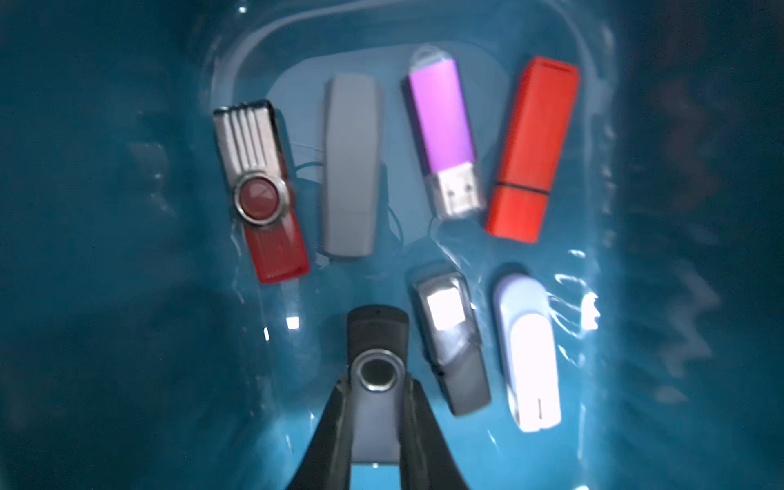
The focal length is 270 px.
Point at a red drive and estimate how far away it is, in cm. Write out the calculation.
Position in the image: (545, 96)
Endpoints: (505, 143), (559, 157)
Apparent size = √((559 - 505)² + (157 - 143)²) = 56 px
True size ≈ 1.7 cm
Depth = focal length · true size / apparent size = 270 · 1.7 / 56 = 8.2 cm
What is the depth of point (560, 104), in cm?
8.6
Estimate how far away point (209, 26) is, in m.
0.082
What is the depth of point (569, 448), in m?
0.117
